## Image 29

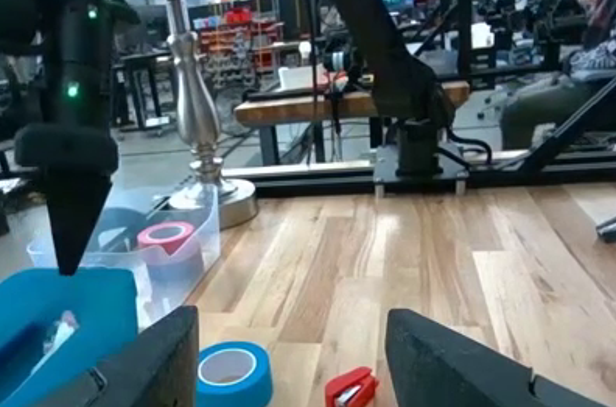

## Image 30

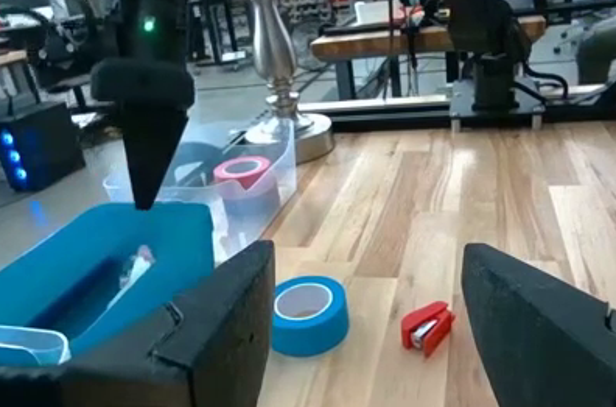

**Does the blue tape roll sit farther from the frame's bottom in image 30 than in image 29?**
Yes

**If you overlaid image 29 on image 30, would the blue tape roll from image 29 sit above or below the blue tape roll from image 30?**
Below

